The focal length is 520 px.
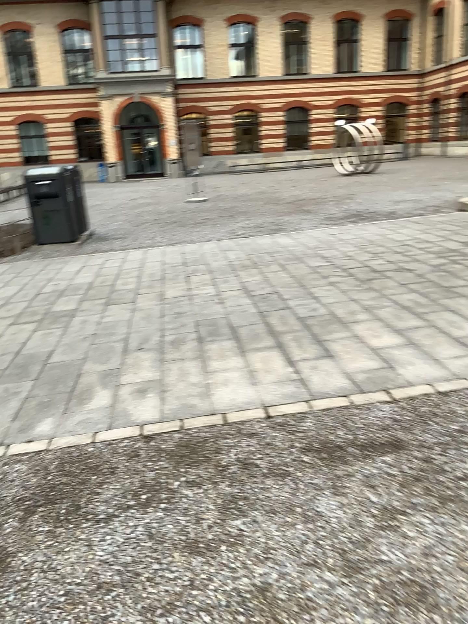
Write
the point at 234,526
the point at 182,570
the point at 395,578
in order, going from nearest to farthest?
the point at 395,578 → the point at 182,570 → the point at 234,526

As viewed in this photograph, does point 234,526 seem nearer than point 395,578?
No

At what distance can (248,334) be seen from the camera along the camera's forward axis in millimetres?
4180

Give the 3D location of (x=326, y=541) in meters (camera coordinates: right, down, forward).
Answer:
(0.35, 0.89, 1.96)

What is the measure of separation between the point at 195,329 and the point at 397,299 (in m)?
1.84

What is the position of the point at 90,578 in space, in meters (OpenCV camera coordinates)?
(-0.52, 1.00, 1.90)

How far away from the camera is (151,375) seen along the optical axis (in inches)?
141

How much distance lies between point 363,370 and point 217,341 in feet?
4.04

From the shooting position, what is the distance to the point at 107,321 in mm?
4801

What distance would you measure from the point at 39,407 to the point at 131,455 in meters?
0.95

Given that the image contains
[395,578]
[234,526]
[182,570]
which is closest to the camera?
[395,578]

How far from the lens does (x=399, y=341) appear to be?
148 inches

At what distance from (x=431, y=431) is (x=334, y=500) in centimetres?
75

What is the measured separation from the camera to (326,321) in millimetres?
4289

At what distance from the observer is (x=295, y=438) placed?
106 inches

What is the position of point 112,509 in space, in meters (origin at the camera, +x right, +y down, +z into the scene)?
(-0.53, 0.89, 2.26)

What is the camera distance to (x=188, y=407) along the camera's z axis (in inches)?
122

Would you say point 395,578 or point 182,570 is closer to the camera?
point 395,578

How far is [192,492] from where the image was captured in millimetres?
2324

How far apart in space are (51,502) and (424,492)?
1649 mm

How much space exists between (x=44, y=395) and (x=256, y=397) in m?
1.43

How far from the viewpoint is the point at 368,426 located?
8.95 ft
